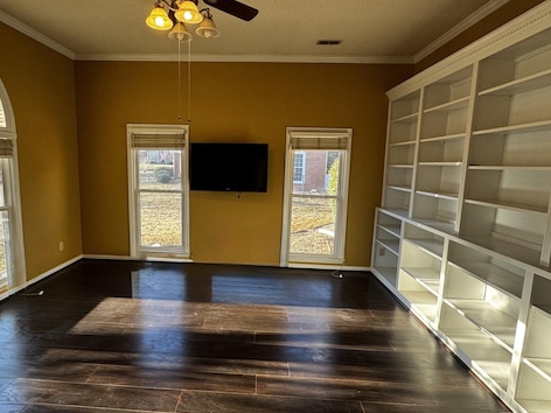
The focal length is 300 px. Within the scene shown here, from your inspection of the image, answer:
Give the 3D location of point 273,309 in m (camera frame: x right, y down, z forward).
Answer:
(-0.04, 1.08, 3.22)

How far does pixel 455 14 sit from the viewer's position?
118 inches

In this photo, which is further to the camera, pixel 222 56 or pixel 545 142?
pixel 222 56

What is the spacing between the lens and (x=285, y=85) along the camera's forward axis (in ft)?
13.6

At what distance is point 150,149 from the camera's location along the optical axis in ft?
13.9

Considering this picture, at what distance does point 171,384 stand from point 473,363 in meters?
2.21

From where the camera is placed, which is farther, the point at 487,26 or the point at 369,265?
the point at 369,265

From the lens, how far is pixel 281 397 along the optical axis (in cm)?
205

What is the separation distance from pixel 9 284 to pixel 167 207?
6.67 feet

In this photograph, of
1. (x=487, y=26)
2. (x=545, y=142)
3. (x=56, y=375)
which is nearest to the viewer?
(x=56, y=375)

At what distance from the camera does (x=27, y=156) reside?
10.6 ft

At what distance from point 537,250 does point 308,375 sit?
1863 mm

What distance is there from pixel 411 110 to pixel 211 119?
8.68 ft

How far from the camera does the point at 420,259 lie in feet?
12.0

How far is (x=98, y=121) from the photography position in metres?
4.12

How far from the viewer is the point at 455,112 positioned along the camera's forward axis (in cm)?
344

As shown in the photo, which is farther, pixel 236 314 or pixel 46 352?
pixel 236 314

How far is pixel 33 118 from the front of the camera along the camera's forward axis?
3278 millimetres

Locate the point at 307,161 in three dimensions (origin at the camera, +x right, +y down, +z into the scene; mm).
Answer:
(430, -641, 4370)

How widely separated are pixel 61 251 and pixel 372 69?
487 cm

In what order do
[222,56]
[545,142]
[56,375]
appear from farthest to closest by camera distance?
[222,56], [545,142], [56,375]

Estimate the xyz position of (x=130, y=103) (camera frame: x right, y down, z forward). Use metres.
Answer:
(-2.06, -1.46, 4.09)

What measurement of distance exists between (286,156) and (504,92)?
238 centimetres
